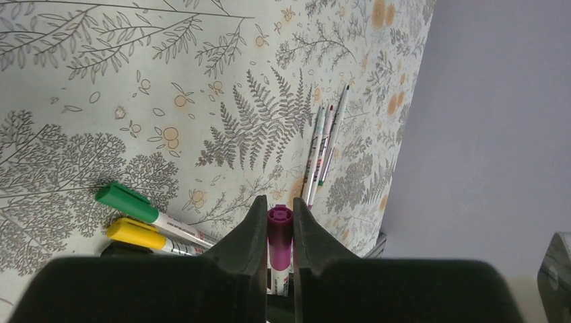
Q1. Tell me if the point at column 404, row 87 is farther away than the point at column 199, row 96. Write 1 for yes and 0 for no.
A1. 1

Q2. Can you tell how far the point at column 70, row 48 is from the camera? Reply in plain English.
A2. I'd say 6 inches.

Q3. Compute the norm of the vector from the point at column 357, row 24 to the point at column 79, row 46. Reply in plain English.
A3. I get 12 inches.

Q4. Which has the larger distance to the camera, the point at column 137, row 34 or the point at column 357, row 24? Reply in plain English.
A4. The point at column 357, row 24 is the more distant one.

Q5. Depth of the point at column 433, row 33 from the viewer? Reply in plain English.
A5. The camera is 24 inches from the point at column 433, row 33.

